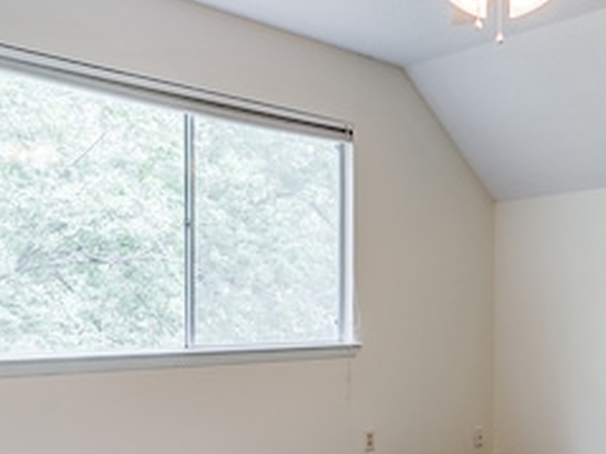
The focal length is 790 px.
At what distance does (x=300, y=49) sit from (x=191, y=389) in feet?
5.85

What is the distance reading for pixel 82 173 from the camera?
11.7ft

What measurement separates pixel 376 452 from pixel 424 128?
1.92 meters

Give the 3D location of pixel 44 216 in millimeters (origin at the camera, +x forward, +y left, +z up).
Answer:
(3453, 979, 15)

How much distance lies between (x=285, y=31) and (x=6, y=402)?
2.14 meters

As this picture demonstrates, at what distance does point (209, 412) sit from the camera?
12.3 ft

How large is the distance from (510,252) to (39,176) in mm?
2778

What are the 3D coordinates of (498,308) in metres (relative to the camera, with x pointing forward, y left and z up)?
(4.98, -1.27, -0.52)

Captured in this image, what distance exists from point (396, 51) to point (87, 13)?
1.54 meters

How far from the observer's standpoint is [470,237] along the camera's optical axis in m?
4.91

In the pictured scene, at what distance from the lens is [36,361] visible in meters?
3.30

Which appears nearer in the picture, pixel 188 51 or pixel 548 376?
pixel 188 51

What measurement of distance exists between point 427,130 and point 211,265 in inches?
64.2

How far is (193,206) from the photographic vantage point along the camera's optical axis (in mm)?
3839

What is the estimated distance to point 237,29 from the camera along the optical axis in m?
4.03

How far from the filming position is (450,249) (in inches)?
189

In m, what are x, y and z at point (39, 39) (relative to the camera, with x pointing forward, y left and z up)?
(3.50, 0.97, 0.70)

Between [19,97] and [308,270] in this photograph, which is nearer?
[19,97]

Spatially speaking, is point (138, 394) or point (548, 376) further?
point (548, 376)

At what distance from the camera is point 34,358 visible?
3.30 metres

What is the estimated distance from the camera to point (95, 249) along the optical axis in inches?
140
